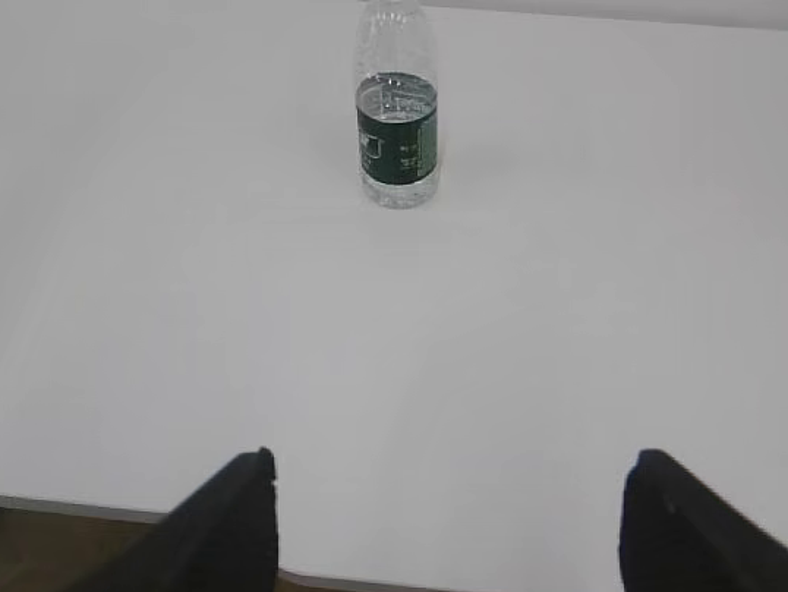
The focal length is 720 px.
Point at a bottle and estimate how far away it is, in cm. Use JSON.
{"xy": [396, 52], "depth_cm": 46.3}
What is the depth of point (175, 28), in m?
0.686
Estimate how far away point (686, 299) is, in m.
0.495
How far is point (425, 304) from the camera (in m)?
0.486
